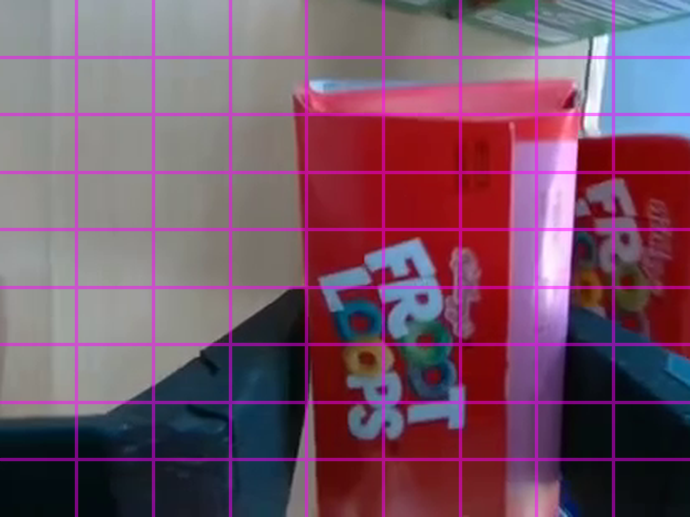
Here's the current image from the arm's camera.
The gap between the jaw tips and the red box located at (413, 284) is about 1.5 in.
